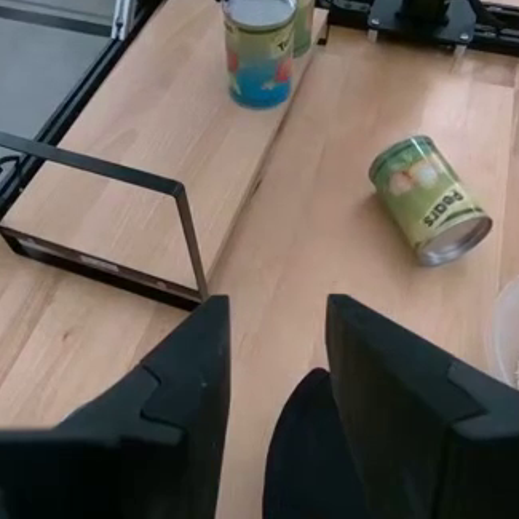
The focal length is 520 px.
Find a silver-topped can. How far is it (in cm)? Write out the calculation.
Position in the image: (259, 10)
Edge pixels: (225, 45), (291, 45)
Apparent size = 291 - 225 = 66 px
Actual size ~ 6.1 cm
Depth = focal length * actual size / apparent size = 520 * 6.1 / 66 = 48.1 cm
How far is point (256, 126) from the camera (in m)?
0.515
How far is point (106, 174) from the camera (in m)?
0.312
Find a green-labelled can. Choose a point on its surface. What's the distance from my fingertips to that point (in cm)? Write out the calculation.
Where the fingertips would meet: pixel (283, 324), depth ~ 10.9 cm
Green-labelled can: pixel (444, 221), depth ~ 41.8 cm
Forward = object depth - fingertip depth = 41.8 - 10.9 = 30.9 cm
Right of the fingertips ~ 16.0 cm
Down from the fingertips ~ -3.0 cm
Distance = sqrt(forward**2 + right**2 + down**2) = sqrt(30.9**2 + 16.0**2 + (-3.0)**2) = 34.9 cm
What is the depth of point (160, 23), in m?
0.618
